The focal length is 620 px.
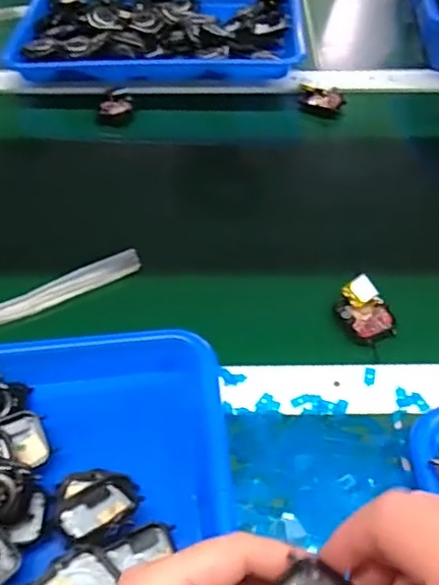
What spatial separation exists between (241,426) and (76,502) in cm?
11.3

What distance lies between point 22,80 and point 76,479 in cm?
50.5

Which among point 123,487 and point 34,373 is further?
point 34,373

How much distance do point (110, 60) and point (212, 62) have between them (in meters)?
0.108

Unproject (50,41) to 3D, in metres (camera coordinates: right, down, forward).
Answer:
(-0.187, -0.279, 0.723)

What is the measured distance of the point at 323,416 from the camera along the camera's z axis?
0.407 m

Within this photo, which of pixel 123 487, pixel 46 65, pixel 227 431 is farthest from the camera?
pixel 46 65

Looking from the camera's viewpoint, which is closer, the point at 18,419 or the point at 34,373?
the point at 18,419

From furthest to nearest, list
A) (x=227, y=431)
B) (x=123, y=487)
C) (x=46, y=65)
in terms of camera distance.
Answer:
(x=46, y=65) → (x=227, y=431) → (x=123, y=487)

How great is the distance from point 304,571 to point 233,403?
0.610ft

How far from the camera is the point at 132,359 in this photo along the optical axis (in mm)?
431

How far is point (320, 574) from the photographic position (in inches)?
9.19

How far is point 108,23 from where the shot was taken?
2.427 ft

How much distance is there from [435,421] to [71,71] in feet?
1.776

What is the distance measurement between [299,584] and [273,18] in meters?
0.689

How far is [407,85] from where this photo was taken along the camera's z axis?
0.719 meters

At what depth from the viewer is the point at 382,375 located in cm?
42.8

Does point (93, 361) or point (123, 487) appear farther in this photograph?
point (93, 361)

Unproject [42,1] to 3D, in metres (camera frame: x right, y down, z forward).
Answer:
(-0.214, -0.351, 0.790)

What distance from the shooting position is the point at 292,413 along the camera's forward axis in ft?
1.342

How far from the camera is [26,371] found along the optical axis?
424 mm

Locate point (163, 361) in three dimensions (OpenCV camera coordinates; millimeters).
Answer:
(-38, 48, 424)

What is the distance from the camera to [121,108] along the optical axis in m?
0.674
